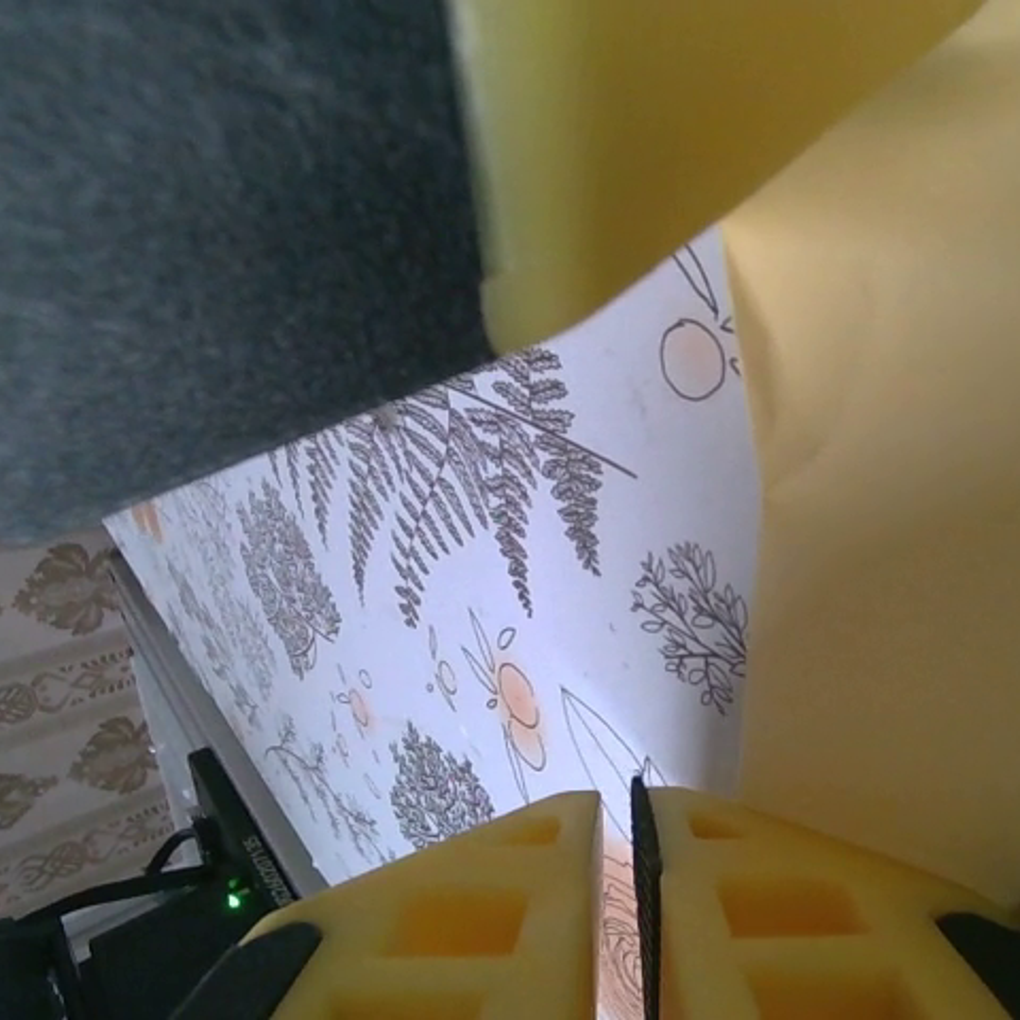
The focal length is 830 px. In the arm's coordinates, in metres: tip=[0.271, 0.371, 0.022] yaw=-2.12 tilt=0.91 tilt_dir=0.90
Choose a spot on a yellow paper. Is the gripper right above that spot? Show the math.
Yellow paper: pixel (1012, 292)
Where the gripper would land: (683, 792)
Error right in the picture ≈ 0.031 m
Error up in the picture ≈ 0.060 m
Picture right, in the arm's axes = (cos(yaw), sin(yaw)) = (cos(-2.12), sin(-2.12)) = (-0.522, -0.853)
Picture up, in the arm's axes = (-sin(yaw), cos(yaw)) = (0.853, -0.522)
Move = error right * picture right + error up * picture up = 0.031 * (-0.522, -0.853) + 0.060 * (0.853, -0.522) = (0.035, -0.058) m
Goal = tip + move = (0.271, 0.371) + (0.035, -0.058) = (0.306, 0.313) m
Length of the move = sqrt(0.035^2 + (-0.058)^2) = 0.068 m
Lined up (within 0.02 m)? 0.068 >= 0.02, so no
